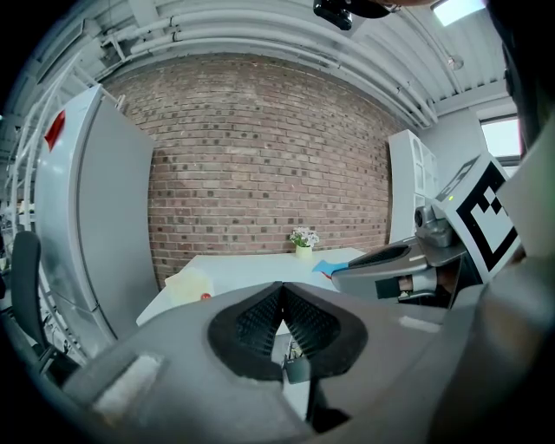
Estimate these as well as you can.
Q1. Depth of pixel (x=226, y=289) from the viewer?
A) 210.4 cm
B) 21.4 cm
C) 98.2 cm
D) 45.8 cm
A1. D

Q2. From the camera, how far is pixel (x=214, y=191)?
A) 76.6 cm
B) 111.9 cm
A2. A

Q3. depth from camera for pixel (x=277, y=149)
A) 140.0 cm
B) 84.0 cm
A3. B

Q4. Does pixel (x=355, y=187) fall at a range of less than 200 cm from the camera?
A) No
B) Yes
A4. B

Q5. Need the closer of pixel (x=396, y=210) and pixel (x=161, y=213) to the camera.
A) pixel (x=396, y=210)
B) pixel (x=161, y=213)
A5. B

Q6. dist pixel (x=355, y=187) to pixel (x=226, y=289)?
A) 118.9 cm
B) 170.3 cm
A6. A

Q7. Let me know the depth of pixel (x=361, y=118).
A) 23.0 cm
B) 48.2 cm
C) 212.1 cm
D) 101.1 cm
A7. D

